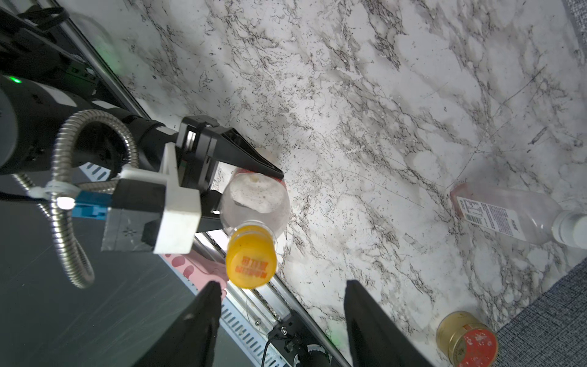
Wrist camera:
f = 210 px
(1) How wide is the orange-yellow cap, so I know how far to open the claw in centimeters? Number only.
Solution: 2.9
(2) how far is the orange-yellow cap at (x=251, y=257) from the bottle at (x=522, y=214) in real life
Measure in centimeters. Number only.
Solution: 38.1
